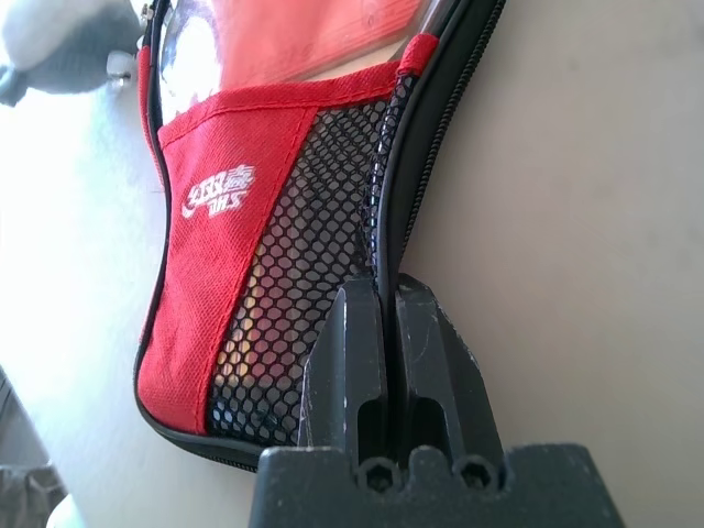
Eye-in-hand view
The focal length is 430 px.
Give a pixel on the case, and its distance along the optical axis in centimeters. <237, 286>, 13.6 cm
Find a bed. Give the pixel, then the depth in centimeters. Not visible.
